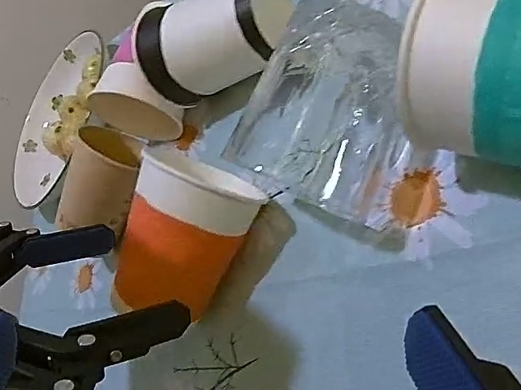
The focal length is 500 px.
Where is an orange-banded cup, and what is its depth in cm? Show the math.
Pixel: (191, 216)
Opposite edges: (127, 219), (230, 262)
Apparent size = √((230 - 127)² + (262 - 219)²) = 112 px
Physical size ≈ 5.9 cm
Distance = focal length · physical size / apparent size = 500 · 5.9 / 112 = 26.3 cm
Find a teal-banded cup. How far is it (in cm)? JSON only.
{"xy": [508, 75], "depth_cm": 12.8}
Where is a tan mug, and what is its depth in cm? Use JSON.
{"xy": [101, 172], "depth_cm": 34.2}
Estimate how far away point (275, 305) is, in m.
0.254
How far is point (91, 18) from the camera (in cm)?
105.2
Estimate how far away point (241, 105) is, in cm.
32.9
